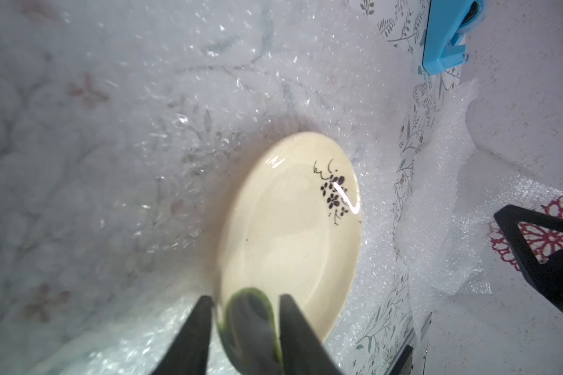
* **the bubble wrap at (128,102) offset above or below gripper aim (wrist camera) (cm):** 7.8 up
* **the cream plate at (291,234) offset from gripper (L/R) (cm):** 2.5 to the right
* **viewer distance to the cream plate at (291,234) (cm):** 14.6
